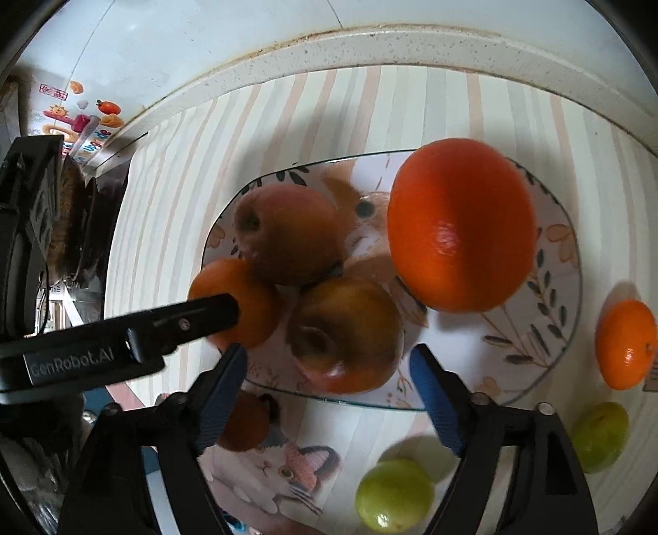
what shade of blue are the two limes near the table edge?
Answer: They're not blue, the limes are yellowish green.
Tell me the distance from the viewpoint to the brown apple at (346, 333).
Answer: 4.4 in.
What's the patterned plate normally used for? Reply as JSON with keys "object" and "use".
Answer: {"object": "plate", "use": "holding or serving food"}
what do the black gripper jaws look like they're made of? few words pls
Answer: Black plastic, by the look of it
